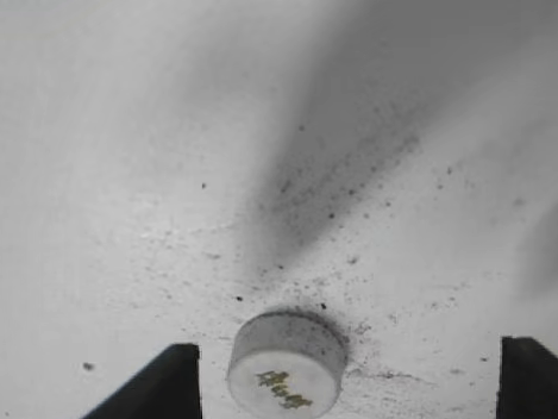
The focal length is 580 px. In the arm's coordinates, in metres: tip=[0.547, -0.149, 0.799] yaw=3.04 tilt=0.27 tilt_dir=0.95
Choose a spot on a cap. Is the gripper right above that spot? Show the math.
Cap: pixel (286, 366)
Going straight down, the gripper lands at: (364, 305)
Error right in the picture ≈ -0.018 m
Error up in the picture ≈ -0.011 m
Picture right, in the arm's axes = (cos(yaw), sin(yaw)) = (cos(3.04), sin(3.04)) = (-0.995, 0.101)
Picture up, in the arm's axes = (-sin(yaw), cos(yaw)) = (-0.101, -0.995)
Move = error right · picture right + error up · picture up = -0.018 · (-0.995, 0.101) + (-0.011) · (-0.101, -0.995) = (0.019, 0.009) m
Goal = tip + move = (0.547, -0.149) + (0.019, 0.009) = (0.566, -0.140) m
Distance to move = √(0.019² + 0.009²) = 0.021 m
Lined up (within 0.02 m)? 0.021 ≥ 0.02, so no
